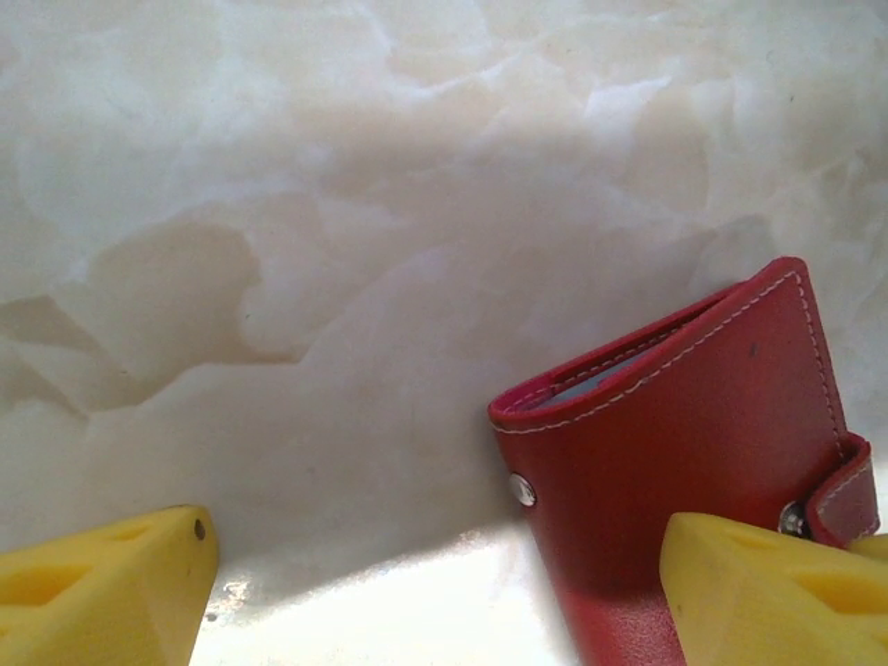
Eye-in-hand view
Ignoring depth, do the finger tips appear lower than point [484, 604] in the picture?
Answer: No
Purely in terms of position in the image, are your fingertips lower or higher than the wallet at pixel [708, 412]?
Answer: Lower
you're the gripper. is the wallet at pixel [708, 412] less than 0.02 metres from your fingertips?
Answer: No
